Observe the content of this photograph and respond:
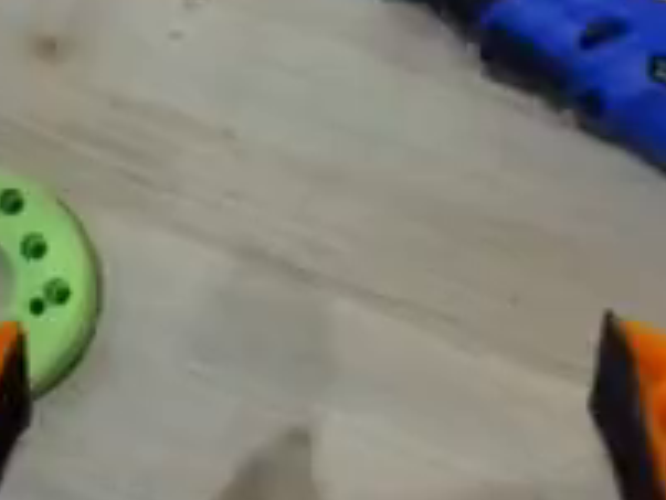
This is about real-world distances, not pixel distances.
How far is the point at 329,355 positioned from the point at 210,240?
0.203 ft

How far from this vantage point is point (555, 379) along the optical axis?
437 mm

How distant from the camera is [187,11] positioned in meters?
0.465

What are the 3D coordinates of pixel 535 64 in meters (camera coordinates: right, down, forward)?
(0.071, -0.066, 0.433)

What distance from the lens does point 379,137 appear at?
0.454m

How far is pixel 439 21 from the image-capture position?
46.2 cm

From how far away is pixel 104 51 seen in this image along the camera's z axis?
463mm

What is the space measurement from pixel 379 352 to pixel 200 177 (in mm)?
93

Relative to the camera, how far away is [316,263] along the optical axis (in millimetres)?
446

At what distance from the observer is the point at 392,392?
0.437 m

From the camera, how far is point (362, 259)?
1.463 ft

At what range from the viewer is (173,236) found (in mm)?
449

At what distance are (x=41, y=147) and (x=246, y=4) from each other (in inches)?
3.76

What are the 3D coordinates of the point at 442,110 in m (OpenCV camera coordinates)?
(0.040, -0.052, 0.456)

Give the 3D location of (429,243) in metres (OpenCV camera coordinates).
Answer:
(0.035, -0.002, 0.446)
